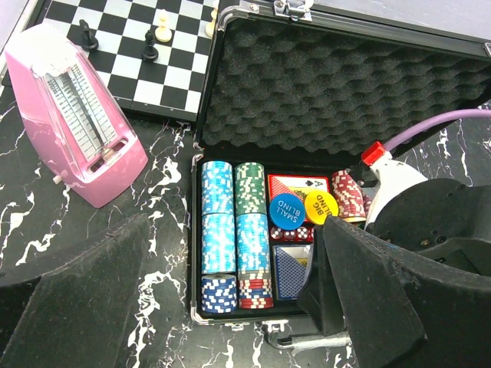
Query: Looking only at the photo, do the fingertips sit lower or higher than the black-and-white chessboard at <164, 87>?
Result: Lower.
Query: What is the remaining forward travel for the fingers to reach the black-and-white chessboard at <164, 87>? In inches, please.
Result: 11.9
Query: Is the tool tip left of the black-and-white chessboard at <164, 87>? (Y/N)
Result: N.
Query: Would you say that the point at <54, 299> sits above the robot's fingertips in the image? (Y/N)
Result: N.
